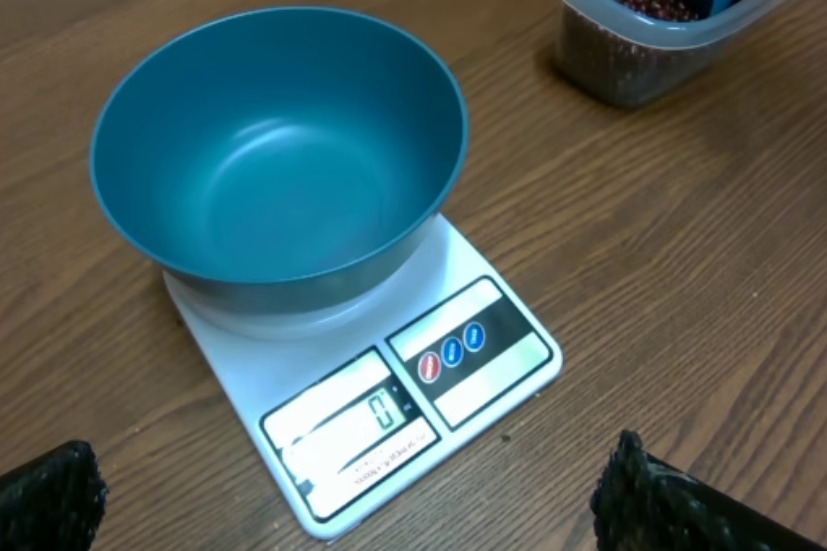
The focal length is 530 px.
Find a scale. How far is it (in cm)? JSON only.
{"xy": [370, 381], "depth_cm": 25.7}
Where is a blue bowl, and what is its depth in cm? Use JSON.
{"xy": [281, 138], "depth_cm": 31.2}
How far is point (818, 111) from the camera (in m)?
0.366
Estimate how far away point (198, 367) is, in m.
0.287
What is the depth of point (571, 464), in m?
0.253
